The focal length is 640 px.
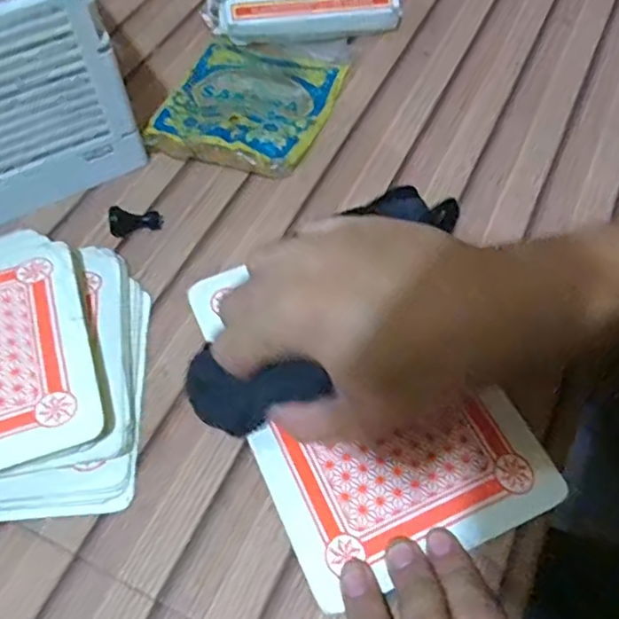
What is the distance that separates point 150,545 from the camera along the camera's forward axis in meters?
0.285

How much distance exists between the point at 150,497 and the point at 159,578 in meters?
0.037

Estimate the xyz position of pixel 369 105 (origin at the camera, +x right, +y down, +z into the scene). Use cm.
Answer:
(4.1, -14.0, 44.0)

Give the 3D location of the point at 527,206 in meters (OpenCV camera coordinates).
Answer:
(0.130, -0.062, 0.383)

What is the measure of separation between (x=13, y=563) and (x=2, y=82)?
237 millimetres

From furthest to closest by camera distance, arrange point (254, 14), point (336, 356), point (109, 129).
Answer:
point (254, 14)
point (109, 129)
point (336, 356)

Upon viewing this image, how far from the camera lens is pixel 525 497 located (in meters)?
0.287

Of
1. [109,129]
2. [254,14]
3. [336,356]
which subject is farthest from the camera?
[254,14]

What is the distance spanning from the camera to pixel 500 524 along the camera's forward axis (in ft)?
0.924

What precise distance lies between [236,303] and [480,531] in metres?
0.146

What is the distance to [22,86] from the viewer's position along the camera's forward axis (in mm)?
341

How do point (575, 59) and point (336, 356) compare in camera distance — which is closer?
point (336, 356)

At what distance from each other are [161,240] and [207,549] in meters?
0.182

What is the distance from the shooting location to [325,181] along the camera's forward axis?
0.394 m

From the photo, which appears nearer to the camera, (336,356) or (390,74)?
(336,356)

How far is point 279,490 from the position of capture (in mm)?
292

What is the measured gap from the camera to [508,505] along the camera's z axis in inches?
11.26

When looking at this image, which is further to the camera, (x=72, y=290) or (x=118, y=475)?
(x=72, y=290)

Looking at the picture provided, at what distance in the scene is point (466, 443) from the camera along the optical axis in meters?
0.302

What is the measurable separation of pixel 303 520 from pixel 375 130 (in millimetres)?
259

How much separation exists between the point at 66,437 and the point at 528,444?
213mm

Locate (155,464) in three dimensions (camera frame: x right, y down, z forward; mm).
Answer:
(-73, 73, 304)

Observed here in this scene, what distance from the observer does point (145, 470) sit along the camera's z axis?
30.2 centimetres
